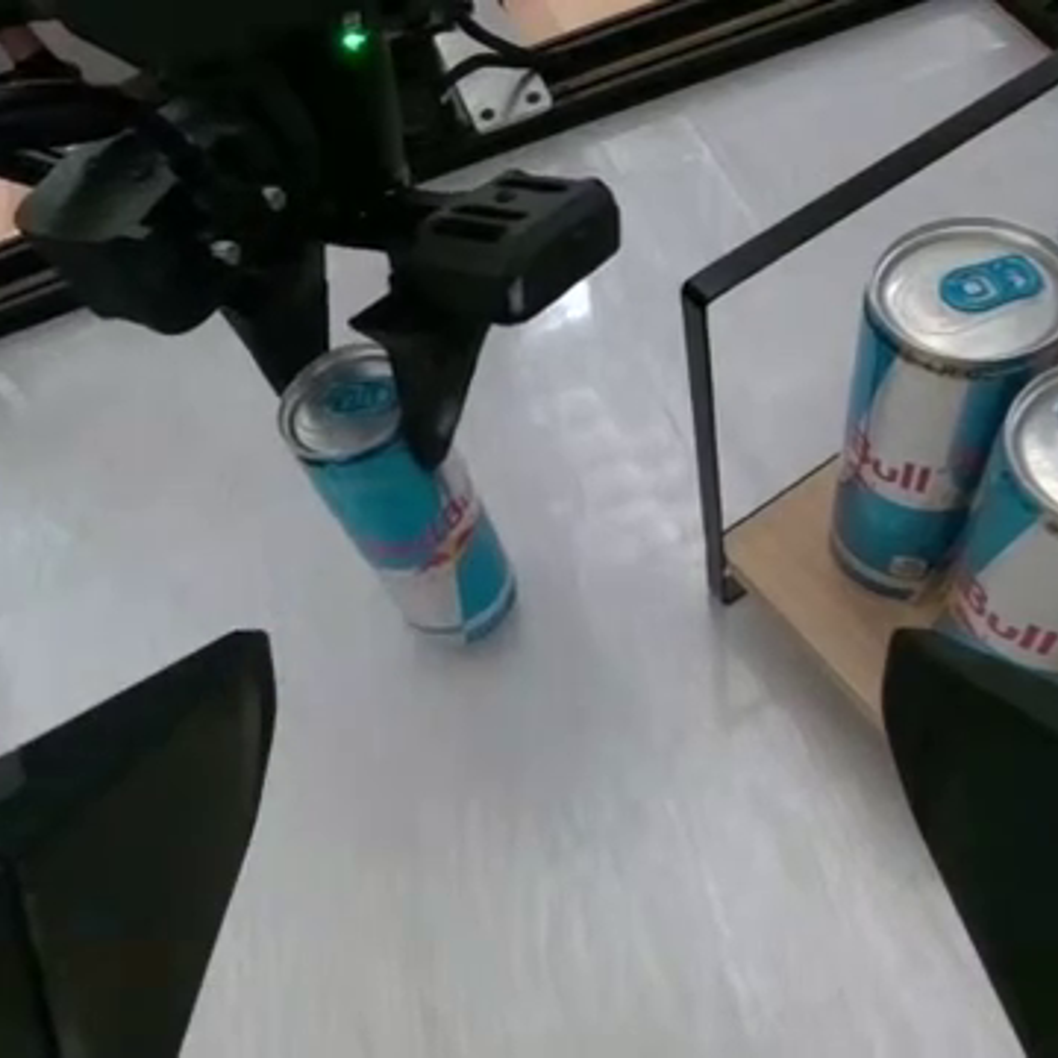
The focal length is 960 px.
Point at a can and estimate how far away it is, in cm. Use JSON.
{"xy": [409, 509], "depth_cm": 34.2}
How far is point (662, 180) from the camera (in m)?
0.556
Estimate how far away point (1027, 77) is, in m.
0.278
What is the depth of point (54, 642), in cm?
47.9
